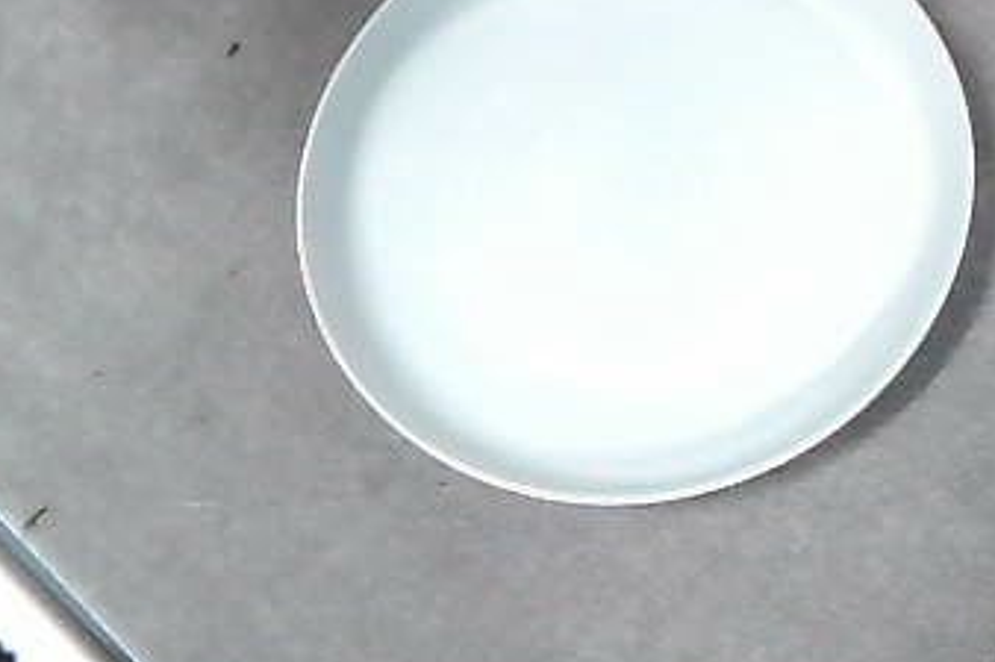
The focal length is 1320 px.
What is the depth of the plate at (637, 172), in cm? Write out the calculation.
Actual size ≈ 18.4 cm
Opposite edges: (298, 195), (969, 195)
Size in the image = 969 − 298 = 671 px
Distance = focal length × actual size / size in the image = 1320 × 18.4 / 671 = 36.2 cm
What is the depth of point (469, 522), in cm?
36.2
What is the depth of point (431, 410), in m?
0.37
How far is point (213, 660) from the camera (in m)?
0.36
